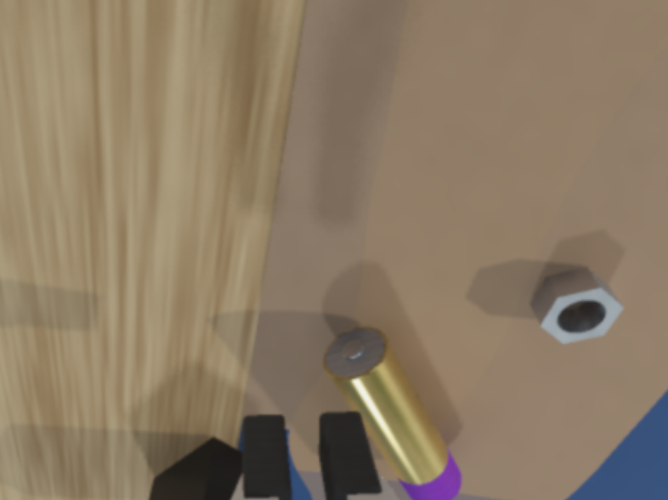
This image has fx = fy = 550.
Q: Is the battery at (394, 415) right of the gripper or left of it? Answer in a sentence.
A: With the gripper as reference, the battery at (394, 415) sits to the right.
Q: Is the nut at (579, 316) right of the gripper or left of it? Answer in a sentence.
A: With the gripper as reference, the nut at (579, 316) sits to the right.
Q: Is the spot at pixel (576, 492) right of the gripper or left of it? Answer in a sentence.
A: With the gripper as reference, the spot at pixel (576, 492) sits to the right.
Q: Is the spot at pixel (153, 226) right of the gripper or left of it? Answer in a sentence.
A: With the gripper as reference, the spot at pixel (153, 226) sits to the left.
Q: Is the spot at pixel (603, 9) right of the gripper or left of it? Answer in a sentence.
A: With the gripper as reference, the spot at pixel (603, 9) sits to the right.
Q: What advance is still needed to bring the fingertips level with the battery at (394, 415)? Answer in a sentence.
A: The axial distance from the jaws to the battery at (394, 415) is 16 mm.
